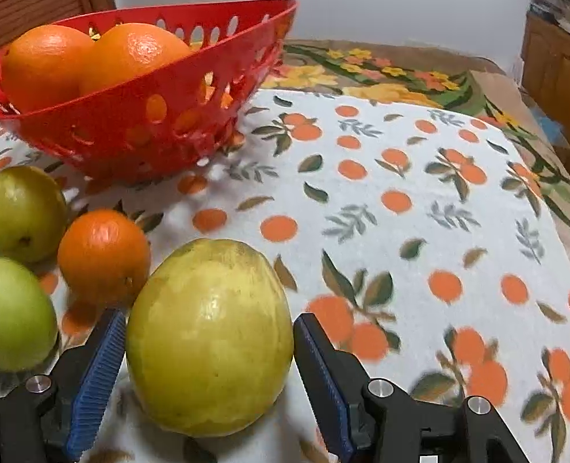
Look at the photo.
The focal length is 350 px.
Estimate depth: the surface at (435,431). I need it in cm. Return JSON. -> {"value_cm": 7.1}
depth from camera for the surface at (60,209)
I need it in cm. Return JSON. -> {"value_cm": 17.3}
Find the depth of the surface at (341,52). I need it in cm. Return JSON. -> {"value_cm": 117.1}
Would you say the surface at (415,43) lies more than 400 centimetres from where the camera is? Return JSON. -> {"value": false}
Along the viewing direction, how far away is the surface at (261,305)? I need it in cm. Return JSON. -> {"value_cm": 10.7}
